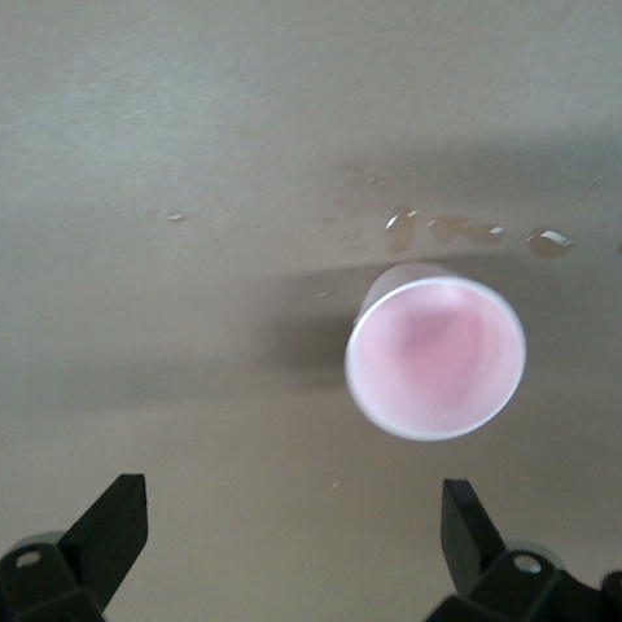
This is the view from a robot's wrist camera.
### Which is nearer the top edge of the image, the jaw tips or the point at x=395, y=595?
The jaw tips are nearer the top of the image than the point at x=395, y=595.

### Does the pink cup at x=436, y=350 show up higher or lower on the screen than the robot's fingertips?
In the photo, the pink cup at x=436, y=350 appears higher than the robot's fingertips.

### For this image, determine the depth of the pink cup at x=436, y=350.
The pink cup at x=436, y=350 sits 11.7 inches from the camera.

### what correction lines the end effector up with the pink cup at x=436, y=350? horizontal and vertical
Before approaching the pink cup at x=436, y=350, the arm must first move 2.9 inches to the right and 1.2 inches up.

